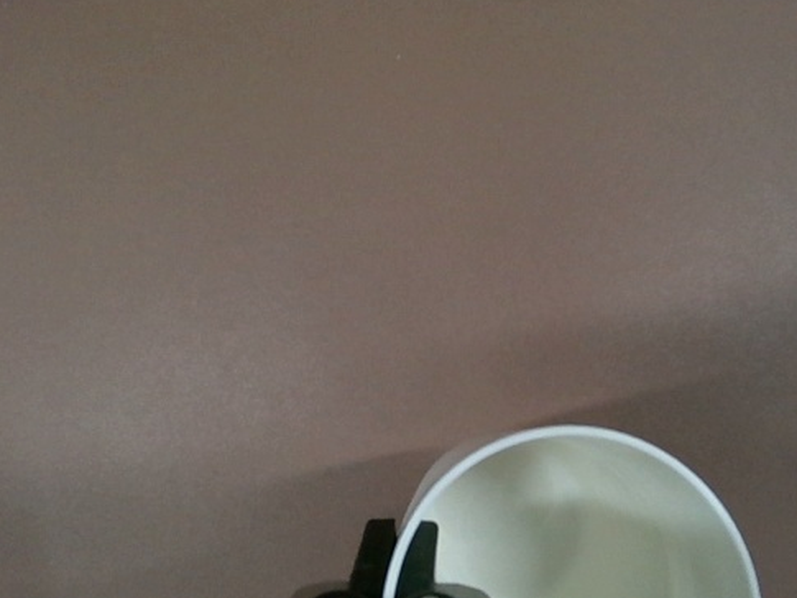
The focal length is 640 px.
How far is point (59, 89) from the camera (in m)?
0.258
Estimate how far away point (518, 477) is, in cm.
22.4
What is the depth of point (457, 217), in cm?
25.0
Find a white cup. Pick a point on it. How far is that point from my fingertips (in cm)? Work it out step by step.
Where the fingertips would meet: at (399, 581), depth: about 16.4 cm
White cup: at (582, 521), depth: about 21.2 cm
Forward = object depth - fingertip depth = 21.2 - 16.4 = 4.8 cm
Right of the fingertips: about 5.8 cm
Down from the fingertips: about -0.2 cm
Straight-line distance = sqrt(forward^2 + right^2 + down^2) = sqrt(4.8^2 + 5.8^2 + (-0.2)^2) = 7.5 cm
